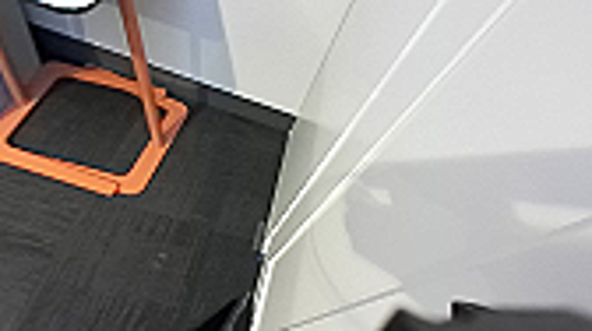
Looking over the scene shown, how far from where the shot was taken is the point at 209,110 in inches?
49.24

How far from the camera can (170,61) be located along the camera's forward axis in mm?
1121

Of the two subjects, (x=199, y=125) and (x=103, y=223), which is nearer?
(x=103, y=223)

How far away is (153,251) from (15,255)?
12.83 inches

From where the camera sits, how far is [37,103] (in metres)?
1.028

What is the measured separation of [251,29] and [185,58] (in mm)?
279

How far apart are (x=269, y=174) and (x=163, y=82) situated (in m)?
0.532

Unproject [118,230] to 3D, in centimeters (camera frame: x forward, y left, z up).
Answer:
(91.1, 50.3, -16.4)

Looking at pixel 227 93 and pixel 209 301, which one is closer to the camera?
pixel 209 301

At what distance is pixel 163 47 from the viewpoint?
108.1 centimetres

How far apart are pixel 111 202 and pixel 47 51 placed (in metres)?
0.685

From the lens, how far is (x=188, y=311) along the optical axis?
0.863m

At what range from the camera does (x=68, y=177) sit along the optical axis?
933 mm

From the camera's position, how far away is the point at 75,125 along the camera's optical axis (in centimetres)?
103.1

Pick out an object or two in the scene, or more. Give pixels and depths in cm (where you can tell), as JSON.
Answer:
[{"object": "white wardrobe panel", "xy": [459, 132]}, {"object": "orange frame stand", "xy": [96, 132], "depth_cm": 104.0}]

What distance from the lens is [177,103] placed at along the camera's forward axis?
120.6cm

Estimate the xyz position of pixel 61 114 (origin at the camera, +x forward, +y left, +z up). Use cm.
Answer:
(103.6, 75.9, 19.8)
